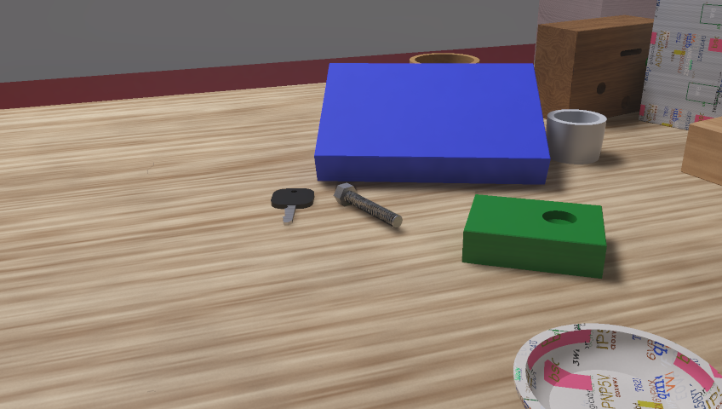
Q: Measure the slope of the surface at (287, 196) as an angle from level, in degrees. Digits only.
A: 1
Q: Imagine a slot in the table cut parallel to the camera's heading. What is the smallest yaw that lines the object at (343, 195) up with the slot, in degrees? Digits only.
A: 36
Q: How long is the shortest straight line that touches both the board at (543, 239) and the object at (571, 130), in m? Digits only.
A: 0.120
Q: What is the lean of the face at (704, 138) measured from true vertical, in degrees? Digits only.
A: 0
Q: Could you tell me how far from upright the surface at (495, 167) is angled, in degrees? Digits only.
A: 24
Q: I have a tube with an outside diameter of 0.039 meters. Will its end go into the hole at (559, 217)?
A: Nope.
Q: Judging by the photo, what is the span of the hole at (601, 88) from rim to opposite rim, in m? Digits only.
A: 0.011
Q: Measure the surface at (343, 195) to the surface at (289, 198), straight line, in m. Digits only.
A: 0.036
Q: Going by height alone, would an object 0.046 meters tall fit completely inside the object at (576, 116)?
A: Nope.
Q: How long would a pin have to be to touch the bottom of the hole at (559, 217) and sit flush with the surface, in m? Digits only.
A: 0.005
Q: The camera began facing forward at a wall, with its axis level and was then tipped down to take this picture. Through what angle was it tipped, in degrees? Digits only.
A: 23
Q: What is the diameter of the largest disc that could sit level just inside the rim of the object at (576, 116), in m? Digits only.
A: 0.033
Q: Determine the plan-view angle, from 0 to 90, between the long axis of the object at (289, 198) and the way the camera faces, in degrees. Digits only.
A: 1
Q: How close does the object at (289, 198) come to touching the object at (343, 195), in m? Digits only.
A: 0.014
